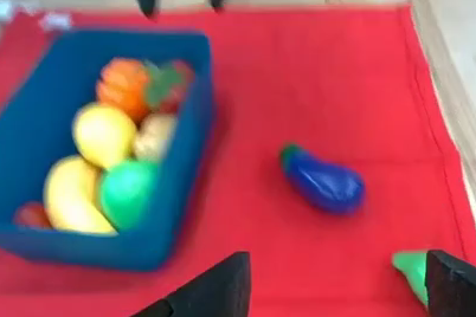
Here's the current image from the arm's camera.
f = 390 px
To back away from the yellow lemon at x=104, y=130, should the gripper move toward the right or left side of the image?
right
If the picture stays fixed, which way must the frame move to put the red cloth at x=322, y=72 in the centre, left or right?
right
